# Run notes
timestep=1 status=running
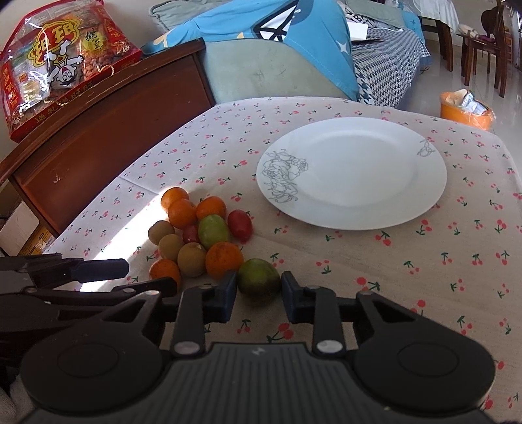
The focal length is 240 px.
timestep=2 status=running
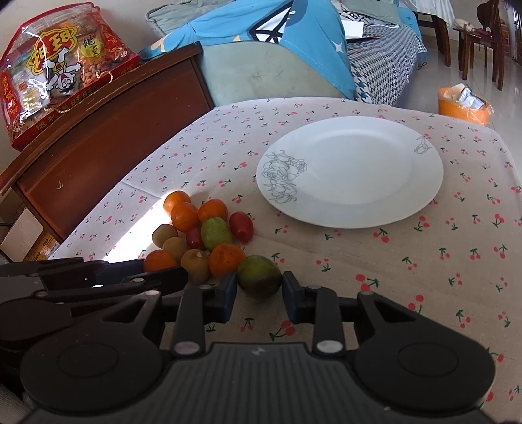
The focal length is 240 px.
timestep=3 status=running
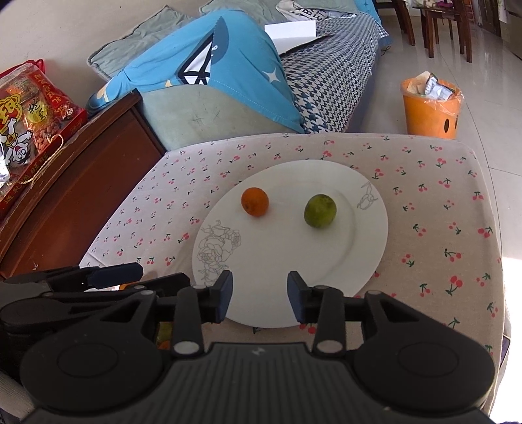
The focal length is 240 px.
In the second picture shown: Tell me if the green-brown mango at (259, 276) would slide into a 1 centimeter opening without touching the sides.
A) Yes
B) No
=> B)
